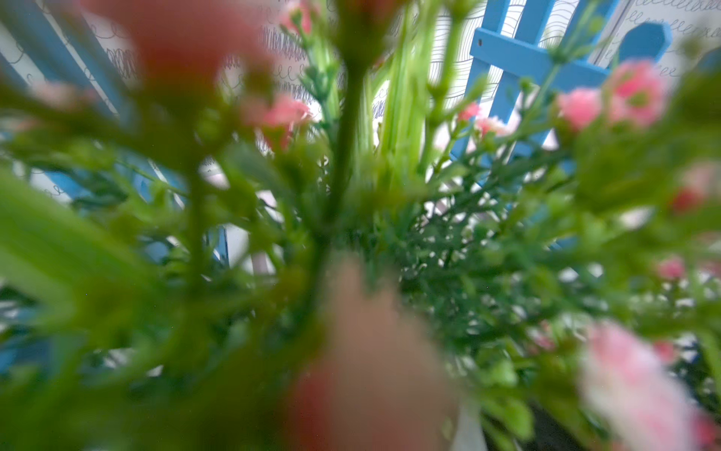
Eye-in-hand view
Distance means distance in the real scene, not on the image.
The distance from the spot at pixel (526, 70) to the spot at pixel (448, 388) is 234 mm.
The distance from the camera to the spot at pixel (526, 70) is 202 mm.
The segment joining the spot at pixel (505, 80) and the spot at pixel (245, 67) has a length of 248 mm.
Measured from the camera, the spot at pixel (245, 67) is 42 mm away.
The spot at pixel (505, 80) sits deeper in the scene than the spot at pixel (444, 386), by 159 mm.
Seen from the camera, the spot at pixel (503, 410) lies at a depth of 51 mm.
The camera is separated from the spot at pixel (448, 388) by 63 mm.
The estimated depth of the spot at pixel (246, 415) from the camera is 37 mm.
